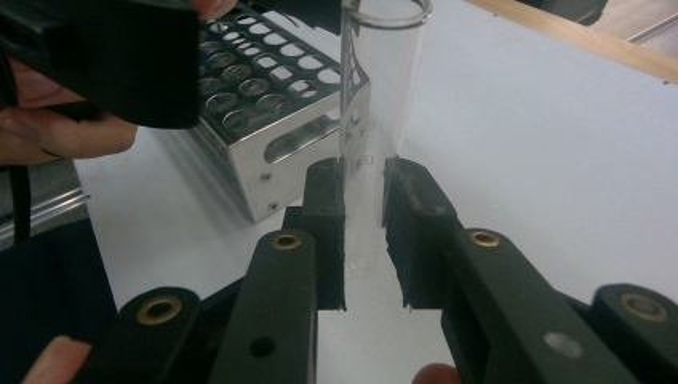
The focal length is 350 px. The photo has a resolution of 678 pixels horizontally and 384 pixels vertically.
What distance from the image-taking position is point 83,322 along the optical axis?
0.718ft

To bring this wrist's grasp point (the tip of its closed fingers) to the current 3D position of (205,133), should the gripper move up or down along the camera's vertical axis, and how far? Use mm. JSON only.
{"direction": "up", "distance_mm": 44}

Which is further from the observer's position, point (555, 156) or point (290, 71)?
point (555, 156)

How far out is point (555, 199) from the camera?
9.89 inches

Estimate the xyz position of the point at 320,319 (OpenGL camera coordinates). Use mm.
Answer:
(-10, -74, -202)

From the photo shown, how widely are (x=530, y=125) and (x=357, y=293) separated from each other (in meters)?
0.218

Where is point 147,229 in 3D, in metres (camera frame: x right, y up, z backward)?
(-0.136, -0.027, -0.246)

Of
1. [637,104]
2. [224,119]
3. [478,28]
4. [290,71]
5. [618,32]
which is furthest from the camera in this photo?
[618,32]

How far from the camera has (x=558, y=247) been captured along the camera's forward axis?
8.91 inches

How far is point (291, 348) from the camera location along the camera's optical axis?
4.8 centimetres

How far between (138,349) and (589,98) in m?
0.399

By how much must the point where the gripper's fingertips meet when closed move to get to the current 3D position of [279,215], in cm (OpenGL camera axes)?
(-5.2, -1.0, -13.9)

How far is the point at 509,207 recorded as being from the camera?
0.249 meters

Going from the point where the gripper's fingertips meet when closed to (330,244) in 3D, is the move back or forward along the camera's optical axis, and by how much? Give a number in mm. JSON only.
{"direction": "back", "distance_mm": 35}

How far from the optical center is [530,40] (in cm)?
39.8

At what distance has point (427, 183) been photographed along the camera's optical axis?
8.9 centimetres

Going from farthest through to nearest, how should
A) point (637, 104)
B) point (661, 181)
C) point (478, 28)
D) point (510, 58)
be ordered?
point (478, 28) → point (510, 58) → point (637, 104) → point (661, 181)

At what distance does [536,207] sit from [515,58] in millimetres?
208

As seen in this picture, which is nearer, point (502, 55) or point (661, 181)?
point (661, 181)

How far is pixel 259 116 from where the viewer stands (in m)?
0.208

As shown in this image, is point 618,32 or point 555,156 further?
point 618,32

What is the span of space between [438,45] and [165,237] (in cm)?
34.6

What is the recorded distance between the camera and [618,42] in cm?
42.8

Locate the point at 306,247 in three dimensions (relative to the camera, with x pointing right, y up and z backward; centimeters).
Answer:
(-0.7, -1.1, -7.0)

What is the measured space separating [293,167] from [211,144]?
0.181ft

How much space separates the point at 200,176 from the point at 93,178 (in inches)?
3.49

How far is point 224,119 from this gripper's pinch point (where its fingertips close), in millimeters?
132
